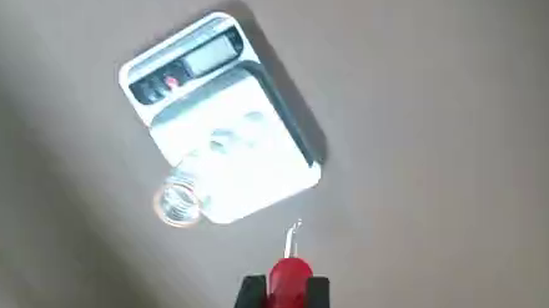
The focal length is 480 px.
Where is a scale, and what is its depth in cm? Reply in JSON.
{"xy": [208, 102], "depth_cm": 49.1}
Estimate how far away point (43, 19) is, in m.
0.514
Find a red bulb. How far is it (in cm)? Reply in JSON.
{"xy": [290, 274], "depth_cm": 16.1}
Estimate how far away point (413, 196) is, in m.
0.529
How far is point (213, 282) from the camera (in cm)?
60.2
